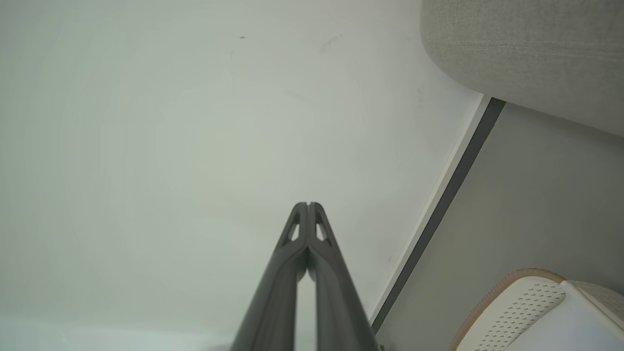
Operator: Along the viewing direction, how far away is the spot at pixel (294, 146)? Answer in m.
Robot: 0.555 metres
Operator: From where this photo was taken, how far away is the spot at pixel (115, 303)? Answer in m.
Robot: 0.784 metres
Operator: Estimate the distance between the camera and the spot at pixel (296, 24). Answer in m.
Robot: 0.433 metres
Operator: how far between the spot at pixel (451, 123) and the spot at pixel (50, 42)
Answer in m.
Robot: 0.845 metres
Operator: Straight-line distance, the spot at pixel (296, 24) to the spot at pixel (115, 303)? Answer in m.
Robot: 1.004 metres
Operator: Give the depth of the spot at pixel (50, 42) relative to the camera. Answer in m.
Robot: 0.406 metres
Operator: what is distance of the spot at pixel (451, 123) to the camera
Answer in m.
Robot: 0.555 metres
